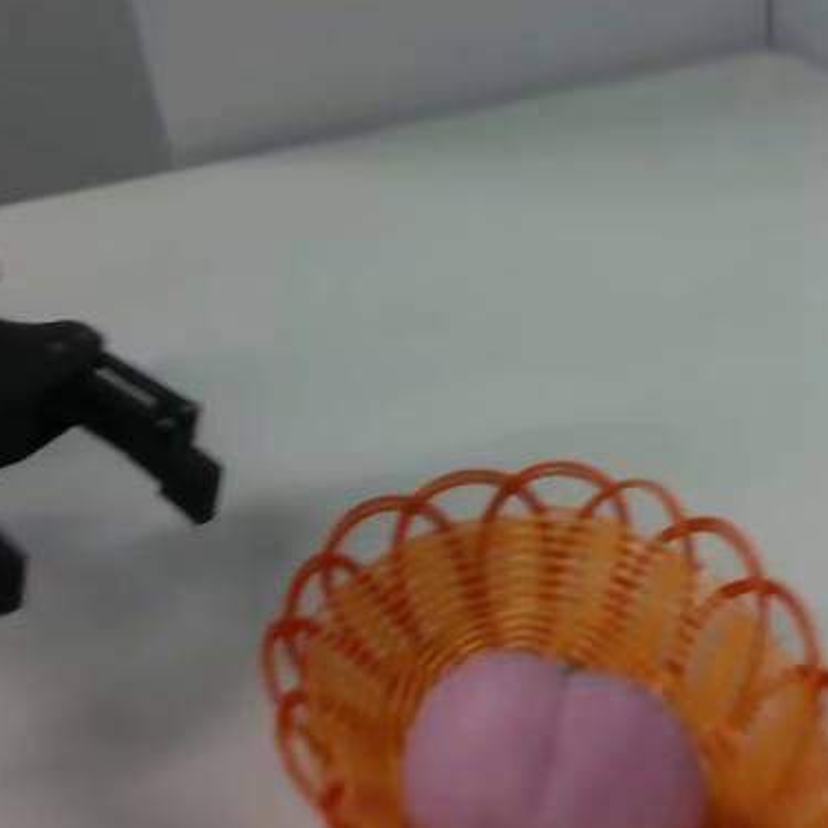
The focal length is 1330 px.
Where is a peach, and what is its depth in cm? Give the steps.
Pixel: (555, 778)
Endpoints: (402, 765), (701, 765)
Apparent size = 701 - 402 = 299 px
Physical size ≈ 6.2 cm
Depth = focal length · physical size / apparent size = 1330 · 6.2 / 299 = 27.6 cm
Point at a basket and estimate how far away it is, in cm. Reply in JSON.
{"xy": [480, 579], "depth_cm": 36.7}
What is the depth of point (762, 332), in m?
0.515
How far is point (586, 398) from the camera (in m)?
0.487
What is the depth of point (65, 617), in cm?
40.7
